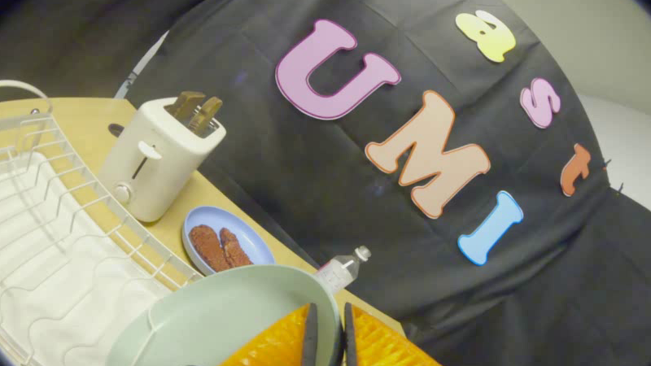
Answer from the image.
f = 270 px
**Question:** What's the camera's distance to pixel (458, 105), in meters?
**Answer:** 0.713 meters

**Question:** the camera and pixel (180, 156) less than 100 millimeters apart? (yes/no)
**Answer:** no

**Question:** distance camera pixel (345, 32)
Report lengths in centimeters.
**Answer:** 66.4 centimeters

